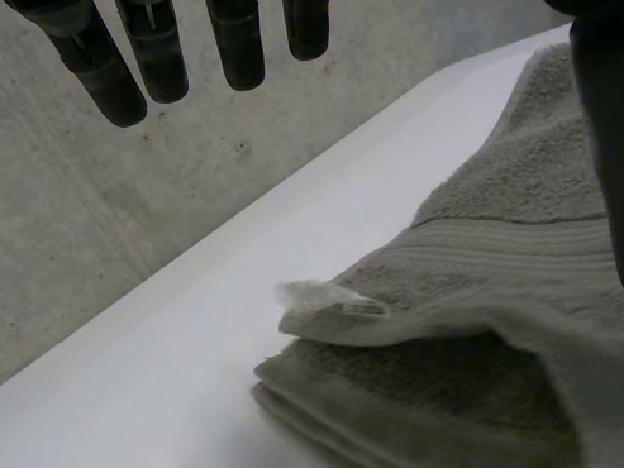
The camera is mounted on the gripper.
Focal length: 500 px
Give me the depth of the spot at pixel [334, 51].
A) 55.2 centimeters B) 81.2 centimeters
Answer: B) 81.2 centimeters
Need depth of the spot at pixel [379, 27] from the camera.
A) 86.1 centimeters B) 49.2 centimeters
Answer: A) 86.1 centimeters
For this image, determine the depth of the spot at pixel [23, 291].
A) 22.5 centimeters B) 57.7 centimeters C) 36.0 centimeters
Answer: B) 57.7 centimeters
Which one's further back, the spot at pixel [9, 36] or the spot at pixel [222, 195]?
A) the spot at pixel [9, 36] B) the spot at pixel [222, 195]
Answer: B) the spot at pixel [222, 195]
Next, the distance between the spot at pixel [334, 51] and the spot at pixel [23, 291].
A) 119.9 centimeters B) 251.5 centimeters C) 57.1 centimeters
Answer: C) 57.1 centimeters
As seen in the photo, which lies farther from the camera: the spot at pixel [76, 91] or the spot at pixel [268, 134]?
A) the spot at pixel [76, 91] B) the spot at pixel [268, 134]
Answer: B) the spot at pixel [268, 134]
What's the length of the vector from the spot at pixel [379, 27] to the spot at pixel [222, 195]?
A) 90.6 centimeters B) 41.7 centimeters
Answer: B) 41.7 centimeters
